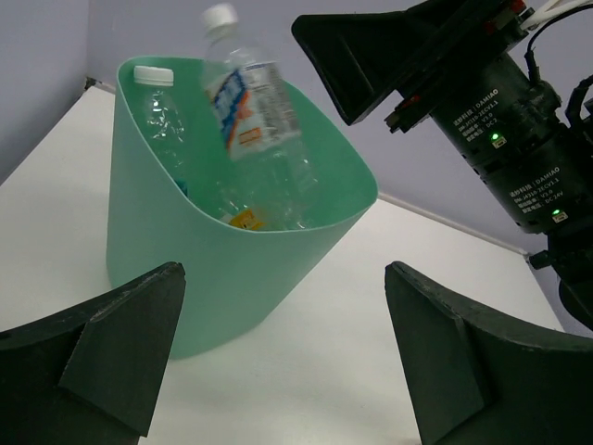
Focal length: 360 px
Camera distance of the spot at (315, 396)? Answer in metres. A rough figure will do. 0.46 m
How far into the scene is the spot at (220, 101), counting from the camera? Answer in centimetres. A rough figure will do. 32 cm
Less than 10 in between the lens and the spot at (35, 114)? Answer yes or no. No
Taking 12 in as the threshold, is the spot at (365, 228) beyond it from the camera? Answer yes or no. Yes
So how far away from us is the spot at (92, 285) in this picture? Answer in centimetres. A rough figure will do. 42 cm
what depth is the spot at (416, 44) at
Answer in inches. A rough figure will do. 7 in
